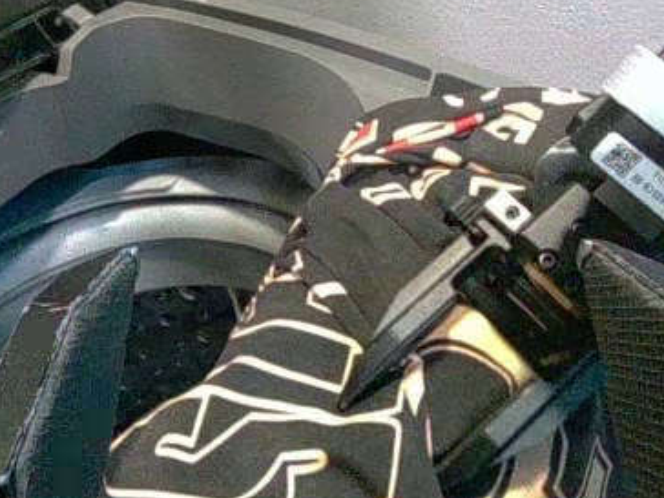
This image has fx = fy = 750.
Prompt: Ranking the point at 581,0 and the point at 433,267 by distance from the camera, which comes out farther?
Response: point at 581,0

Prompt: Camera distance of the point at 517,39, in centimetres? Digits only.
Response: 71.8

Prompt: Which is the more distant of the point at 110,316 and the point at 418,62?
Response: point at 418,62

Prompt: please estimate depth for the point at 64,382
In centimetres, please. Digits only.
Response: 7.8

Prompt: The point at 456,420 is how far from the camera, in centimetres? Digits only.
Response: 23.3

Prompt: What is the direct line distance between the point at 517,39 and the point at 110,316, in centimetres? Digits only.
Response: 68.9

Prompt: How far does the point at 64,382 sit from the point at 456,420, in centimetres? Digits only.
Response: 17.2

